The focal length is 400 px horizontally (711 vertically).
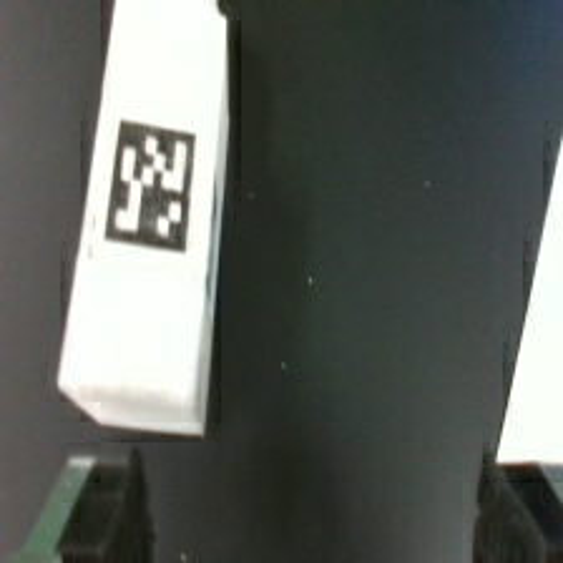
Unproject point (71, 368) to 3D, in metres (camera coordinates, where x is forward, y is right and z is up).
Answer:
(0.091, -0.049, -0.012)

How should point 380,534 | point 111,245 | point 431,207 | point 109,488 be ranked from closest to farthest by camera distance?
point 109,488 < point 111,245 < point 380,534 < point 431,207

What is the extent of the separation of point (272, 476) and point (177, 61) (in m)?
0.074

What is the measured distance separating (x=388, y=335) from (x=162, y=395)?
76 mm

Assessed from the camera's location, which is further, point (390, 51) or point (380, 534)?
point (390, 51)

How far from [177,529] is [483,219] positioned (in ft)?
0.399

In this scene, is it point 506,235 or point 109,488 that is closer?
point 109,488

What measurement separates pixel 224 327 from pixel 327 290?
35mm

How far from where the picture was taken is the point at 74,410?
0.390ft

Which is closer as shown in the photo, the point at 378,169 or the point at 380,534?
the point at 380,534

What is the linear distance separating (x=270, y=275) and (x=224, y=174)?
2.6 cm

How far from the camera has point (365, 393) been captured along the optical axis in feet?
0.425

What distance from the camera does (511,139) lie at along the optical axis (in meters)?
0.156

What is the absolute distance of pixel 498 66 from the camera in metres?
0.162

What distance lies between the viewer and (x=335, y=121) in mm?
149

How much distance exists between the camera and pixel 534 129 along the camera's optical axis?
6.22 inches

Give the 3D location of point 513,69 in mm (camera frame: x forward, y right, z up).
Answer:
(163, 93, 48)

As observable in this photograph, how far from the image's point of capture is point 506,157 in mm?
154

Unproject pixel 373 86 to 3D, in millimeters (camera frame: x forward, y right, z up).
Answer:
(154, 34, 41)

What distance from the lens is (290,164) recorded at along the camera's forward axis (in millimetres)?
143

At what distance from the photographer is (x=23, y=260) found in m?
0.126

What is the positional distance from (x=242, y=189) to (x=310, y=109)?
3.2 cm

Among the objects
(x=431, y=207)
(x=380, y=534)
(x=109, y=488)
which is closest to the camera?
(x=109, y=488)
